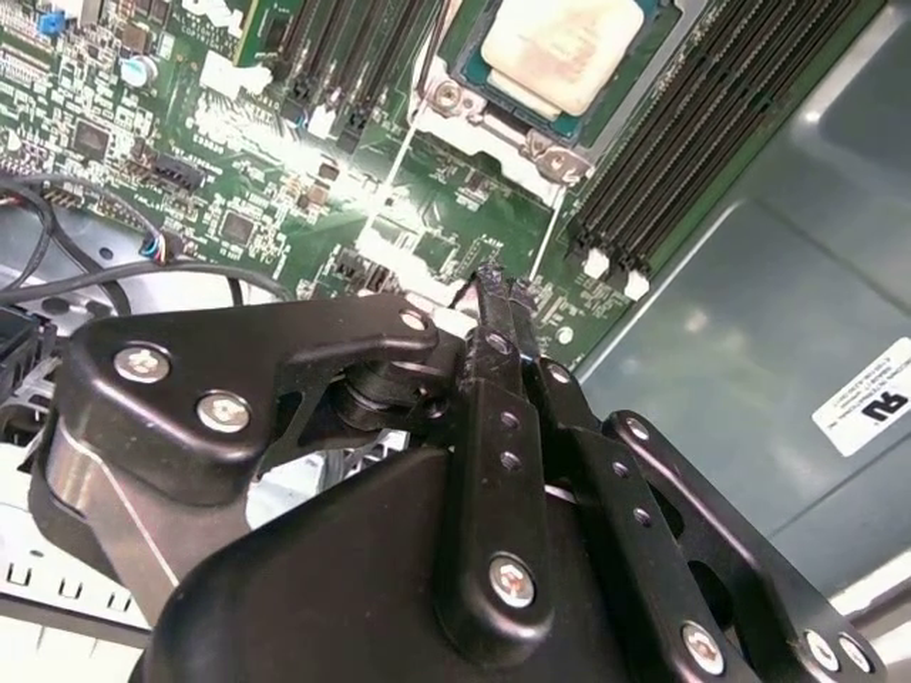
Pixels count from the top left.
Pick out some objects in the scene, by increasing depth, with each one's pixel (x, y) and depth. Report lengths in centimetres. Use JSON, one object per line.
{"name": "black memory slot", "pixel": [732, 22], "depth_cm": 18.8}
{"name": "black memory slot", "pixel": [316, 63], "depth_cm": 19.0}
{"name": "black memory slot", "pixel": [346, 77], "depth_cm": 19.3}
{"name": "green circuit board", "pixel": [141, 101], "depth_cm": 19.9}
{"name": "black cable", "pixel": [134, 214], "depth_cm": 20.5}
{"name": "black cable", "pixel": [30, 199], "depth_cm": 20.7}
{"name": "black memory slot", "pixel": [692, 133], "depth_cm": 20.9}
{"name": "black cable", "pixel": [69, 285], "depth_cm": 21.7}
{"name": "black cable", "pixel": [118, 299], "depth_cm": 23.0}
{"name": "black cable", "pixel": [237, 295], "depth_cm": 24.8}

